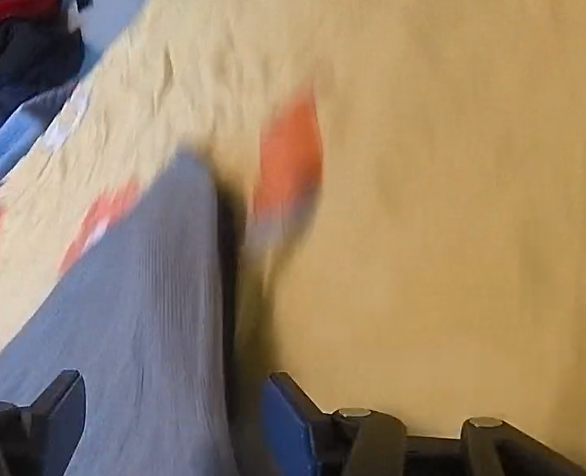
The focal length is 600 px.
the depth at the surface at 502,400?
Roughly 14.4 cm from the viewpoint.

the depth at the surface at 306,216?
Roughly 24.2 cm from the viewpoint.

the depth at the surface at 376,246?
Roughly 20.7 cm from the viewpoint.

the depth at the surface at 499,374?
Roughly 14.9 cm from the viewpoint.

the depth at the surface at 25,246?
Roughly 52.8 cm from the viewpoint.

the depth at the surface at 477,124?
Roughly 19.9 cm from the viewpoint.

